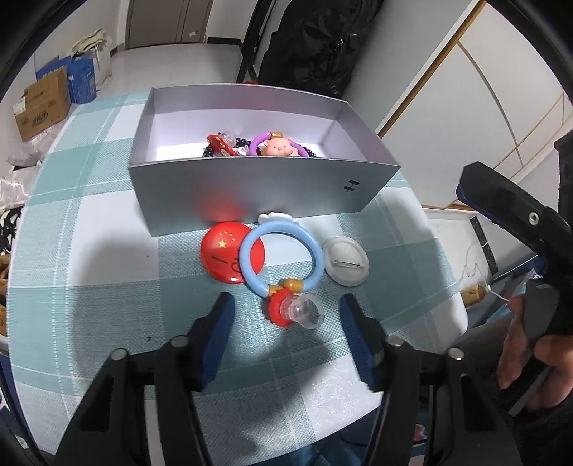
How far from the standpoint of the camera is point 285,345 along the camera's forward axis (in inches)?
4.88

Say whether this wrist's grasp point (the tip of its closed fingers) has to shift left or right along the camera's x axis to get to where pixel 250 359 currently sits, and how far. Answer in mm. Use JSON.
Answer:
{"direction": "left", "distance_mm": 20}

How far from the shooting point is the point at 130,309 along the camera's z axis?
0.335 ft

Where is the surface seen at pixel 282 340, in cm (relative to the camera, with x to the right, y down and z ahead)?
(-0.2, 5.8, 12.5)

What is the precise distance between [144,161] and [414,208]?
276 millimetres

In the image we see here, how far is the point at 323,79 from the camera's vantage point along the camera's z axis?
0.369 metres

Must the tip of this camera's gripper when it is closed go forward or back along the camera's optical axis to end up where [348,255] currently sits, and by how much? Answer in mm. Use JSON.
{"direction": "forward", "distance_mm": 38}

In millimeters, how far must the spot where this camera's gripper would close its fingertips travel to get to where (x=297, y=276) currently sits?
23

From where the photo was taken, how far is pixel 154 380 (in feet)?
0.165

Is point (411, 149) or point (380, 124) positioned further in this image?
point (411, 149)

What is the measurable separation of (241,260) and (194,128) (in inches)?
4.97

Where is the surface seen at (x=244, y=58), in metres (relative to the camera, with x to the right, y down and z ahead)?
(-0.190, -0.855, 0.734)

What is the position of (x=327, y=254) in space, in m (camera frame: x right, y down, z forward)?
(0.031, 0.007, 0.163)

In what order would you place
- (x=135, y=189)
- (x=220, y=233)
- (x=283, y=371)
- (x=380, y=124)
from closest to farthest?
(x=135, y=189)
(x=283, y=371)
(x=220, y=233)
(x=380, y=124)

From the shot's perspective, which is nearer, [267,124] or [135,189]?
[135,189]

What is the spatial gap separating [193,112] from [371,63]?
434 mm

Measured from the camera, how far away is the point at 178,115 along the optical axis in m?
0.143

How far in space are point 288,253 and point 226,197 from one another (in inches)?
2.32

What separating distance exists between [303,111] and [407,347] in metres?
0.204

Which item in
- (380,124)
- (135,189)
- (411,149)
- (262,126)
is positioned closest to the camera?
(135,189)

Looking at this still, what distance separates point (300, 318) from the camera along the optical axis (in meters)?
0.118

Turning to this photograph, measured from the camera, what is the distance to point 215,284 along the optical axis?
129mm

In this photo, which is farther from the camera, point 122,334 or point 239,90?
point 239,90

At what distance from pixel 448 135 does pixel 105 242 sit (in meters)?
0.699

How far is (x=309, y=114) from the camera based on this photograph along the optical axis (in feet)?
0.618

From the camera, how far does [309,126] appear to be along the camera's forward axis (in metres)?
0.202

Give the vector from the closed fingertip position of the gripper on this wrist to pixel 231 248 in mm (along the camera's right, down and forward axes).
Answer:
(-34, -32, 5)
